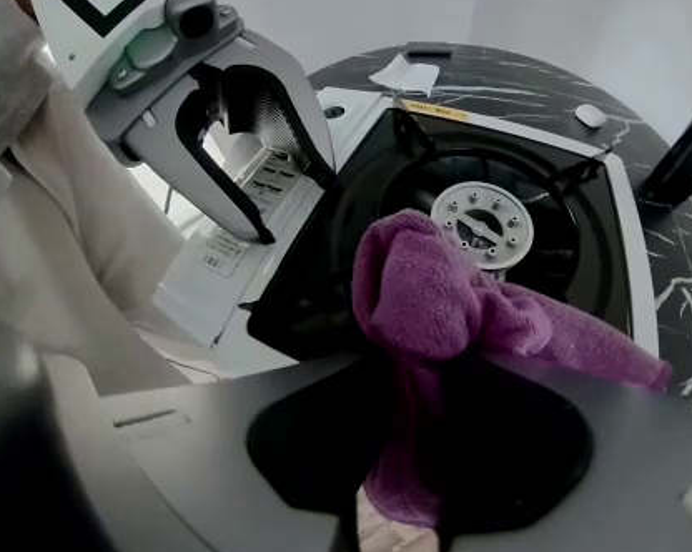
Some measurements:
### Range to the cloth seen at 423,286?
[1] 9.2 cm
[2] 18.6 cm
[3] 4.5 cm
[1] 9.2 cm

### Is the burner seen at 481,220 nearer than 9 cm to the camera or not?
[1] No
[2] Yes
[1] No

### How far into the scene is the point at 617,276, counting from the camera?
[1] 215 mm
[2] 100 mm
[2] 100 mm

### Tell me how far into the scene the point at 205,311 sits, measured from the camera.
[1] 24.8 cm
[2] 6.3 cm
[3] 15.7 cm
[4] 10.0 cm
[3] 15.7 cm

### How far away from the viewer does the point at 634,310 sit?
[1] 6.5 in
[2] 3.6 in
[2] 3.6 in

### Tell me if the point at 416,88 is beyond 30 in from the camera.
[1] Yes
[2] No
[2] No

